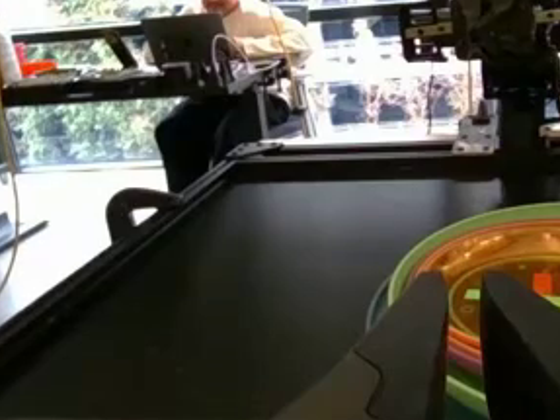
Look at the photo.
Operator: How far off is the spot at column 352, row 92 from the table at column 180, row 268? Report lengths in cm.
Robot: 277.5 centimetres
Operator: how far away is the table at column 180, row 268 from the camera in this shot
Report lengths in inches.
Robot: 23.0 inches
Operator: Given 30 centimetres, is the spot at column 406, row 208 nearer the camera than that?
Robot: no
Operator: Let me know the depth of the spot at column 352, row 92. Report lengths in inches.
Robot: 127.6 inches
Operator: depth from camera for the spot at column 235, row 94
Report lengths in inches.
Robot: 82.9 inches
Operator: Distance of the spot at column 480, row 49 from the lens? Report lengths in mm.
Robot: 537 millimetres
